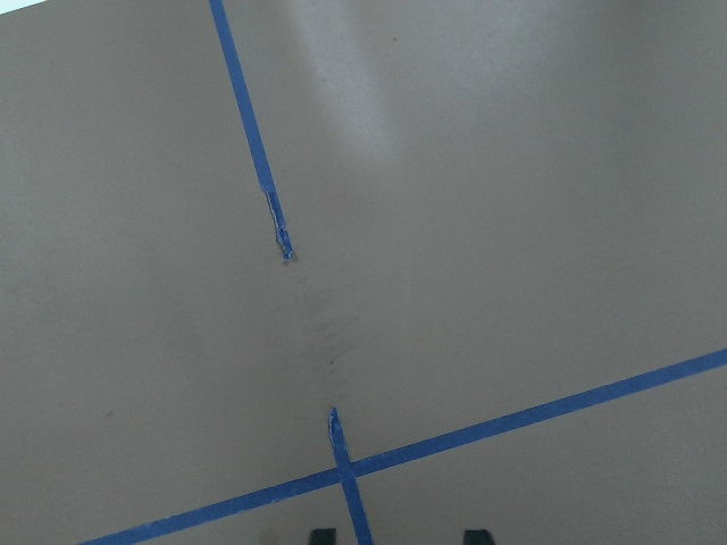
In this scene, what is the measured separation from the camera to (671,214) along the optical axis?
36.3cm

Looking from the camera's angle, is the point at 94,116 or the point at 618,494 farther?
the point at 94,116

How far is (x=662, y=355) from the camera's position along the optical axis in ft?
1.142

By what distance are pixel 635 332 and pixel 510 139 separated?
6.18 inches

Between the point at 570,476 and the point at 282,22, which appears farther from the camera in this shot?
the point at 282,22

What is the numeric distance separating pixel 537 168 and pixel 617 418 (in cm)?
17.6

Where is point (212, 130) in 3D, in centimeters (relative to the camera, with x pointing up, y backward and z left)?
(10.6, -38.5, 11.0)

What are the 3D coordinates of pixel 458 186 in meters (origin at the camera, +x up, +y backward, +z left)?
(0.063, -0.372, -0.066)

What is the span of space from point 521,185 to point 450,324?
0.110m

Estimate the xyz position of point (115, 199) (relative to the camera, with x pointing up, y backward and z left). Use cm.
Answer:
(5.5, -37.9, 17.8)

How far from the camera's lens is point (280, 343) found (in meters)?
0.358

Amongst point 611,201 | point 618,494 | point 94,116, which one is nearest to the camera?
point 618,494

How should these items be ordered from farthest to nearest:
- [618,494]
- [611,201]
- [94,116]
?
[94,116]
[611,201]
[618,494]

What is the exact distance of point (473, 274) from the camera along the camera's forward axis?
1.186 ft

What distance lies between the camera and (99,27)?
15.82 inches

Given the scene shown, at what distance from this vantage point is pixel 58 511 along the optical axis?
34.6 cm

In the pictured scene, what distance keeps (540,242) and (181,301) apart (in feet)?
0.823

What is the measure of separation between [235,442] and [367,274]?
5.59 inches

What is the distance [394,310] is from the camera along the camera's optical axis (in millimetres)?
359

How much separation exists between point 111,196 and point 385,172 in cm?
19.7

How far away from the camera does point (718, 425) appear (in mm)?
340

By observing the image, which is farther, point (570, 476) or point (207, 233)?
point (207, 233)

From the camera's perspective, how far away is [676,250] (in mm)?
359
